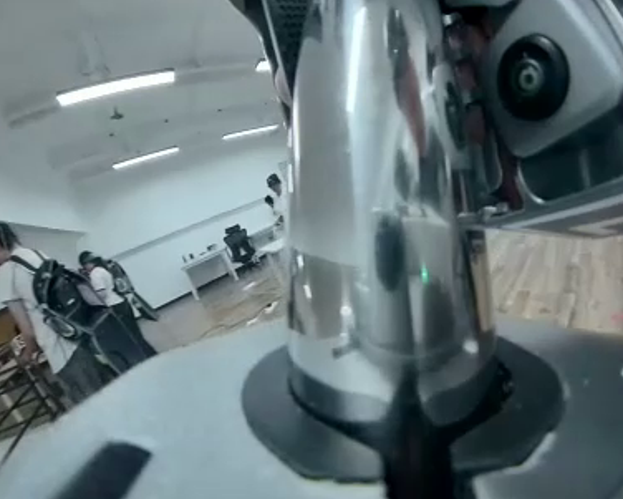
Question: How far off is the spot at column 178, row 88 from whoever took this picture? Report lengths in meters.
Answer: Depth: 3.455 m.

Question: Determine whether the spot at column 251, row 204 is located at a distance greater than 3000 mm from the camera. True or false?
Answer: true

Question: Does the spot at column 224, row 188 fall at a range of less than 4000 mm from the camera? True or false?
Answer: false

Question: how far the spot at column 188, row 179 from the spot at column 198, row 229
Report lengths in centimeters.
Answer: They're about 117.0 cm apart.

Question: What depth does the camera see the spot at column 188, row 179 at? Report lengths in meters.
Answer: 5.795 m, roughly.

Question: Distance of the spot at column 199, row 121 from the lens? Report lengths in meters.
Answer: It's about 4.889 m away.

